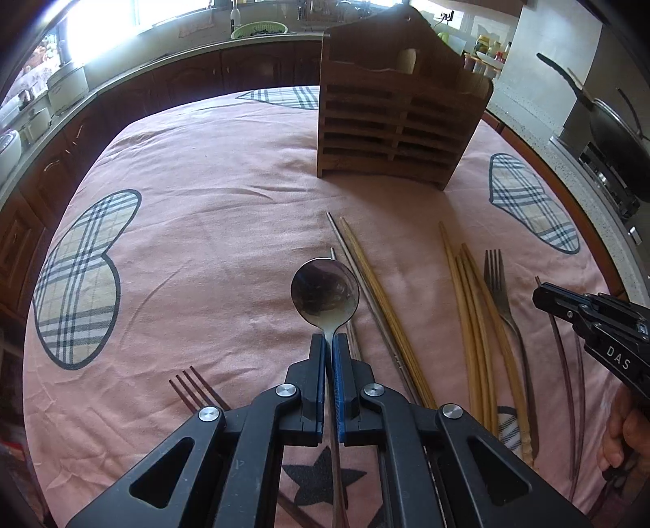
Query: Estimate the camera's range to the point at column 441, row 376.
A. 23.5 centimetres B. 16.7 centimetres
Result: B
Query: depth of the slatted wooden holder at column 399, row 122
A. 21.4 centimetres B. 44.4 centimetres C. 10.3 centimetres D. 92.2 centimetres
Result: A
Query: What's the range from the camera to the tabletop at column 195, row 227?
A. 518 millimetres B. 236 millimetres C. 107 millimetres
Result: B
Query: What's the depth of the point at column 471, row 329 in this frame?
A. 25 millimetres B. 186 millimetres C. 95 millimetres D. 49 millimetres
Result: B
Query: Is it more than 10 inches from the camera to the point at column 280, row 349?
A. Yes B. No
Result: B
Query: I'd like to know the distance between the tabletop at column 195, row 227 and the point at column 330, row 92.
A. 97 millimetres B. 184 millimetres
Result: B
